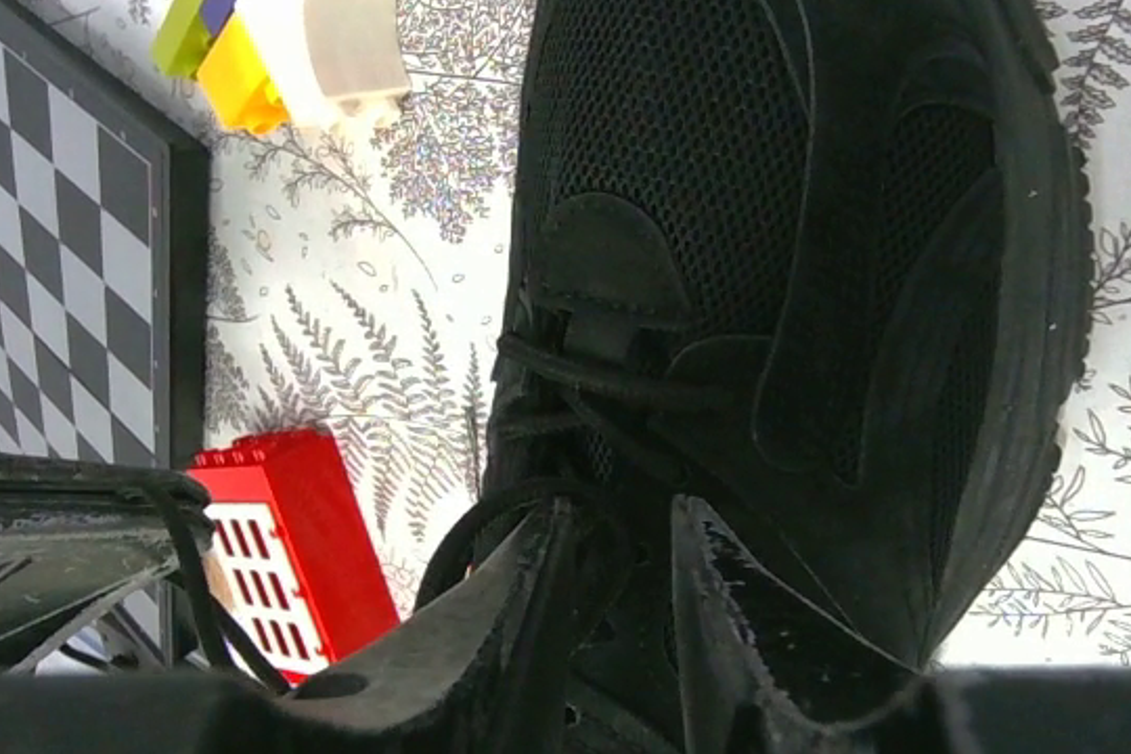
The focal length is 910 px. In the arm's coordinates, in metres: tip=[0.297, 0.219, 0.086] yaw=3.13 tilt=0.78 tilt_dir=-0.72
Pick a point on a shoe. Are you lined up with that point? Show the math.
Shoe: at (792, 336)
Where the gripper would land, going straight down: (625, 508)
Error right in the picture ~ 0.021 m
Error up in the picture ~ 0.029 m
Picture right, in the arm's axes = (cos(yaw), sin(yaw)) = (cos(3.13), sin(3.13)) = (-1.000, 0.012)
Picture up, in the arm's axes = (-sin(yaw), cos(yaw)) = (-0.012, -1.000)
Move = error right * picture right + error up * picture up = 0.021 * (-1.000, 0.012) + 0.029 * (-0.012, -1.000) = (-0.021, -0.029) m
Target = tip + move = (0.297, 0.219) + (-0.021, -0.029) = (0.276, 0.190) m
Distance to move = sqrt((-0.021)**2 + (-0.029)**2) = 0.036 m
Lined up (within 0.02 m)? 0.036 >= 0.02, so no
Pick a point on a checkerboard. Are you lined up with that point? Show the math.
Checkerboard: at (40, 195)
Where the gripper would land, going straight down: (625, 508)
Error right in the picture ~ -0.357 m
Error up in the picture ~ 0.007 m
Picture right, in the arm's axes = (cos(yaw), sin(yaw)) = (cos(3.13), sin(3.13)) = (-1.000, 0.012)
Picture up, in the arm's axes = (-sin(yaw), cos(yaw)) = (-0.012, -1.000)
Move = error right * picture right + error up * picture up = -0.357 * (-1.000, 0.012) + 0.007 * (-0.012, -1.000) = (0.357, -0.011) m
Target = tip + move = (0.297, 0.219) + (0.357, -0.011) = (0.654, 0.208) m
Distance to move = sqrt(0.357**2 + (-0.011)**2) = 0.357 m
Lined up (within 0.02 m)? 0.357 >= 0.02, so no
